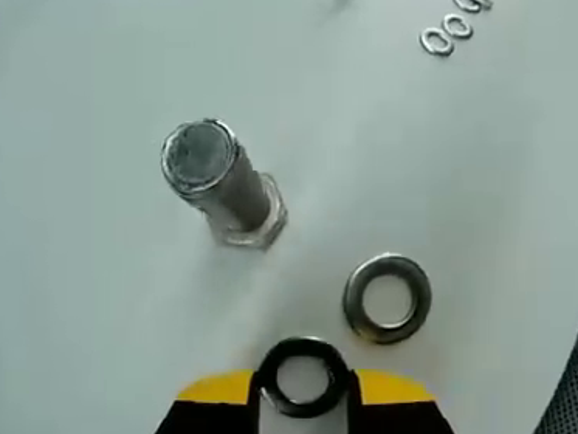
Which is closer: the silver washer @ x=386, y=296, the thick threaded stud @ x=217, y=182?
the thick threaded stud

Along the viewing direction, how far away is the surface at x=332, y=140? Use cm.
about 14.2 centimeters

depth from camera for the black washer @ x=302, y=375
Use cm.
about 12.4 centimeters

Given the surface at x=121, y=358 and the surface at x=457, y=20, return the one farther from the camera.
the surface at x=457, y=20

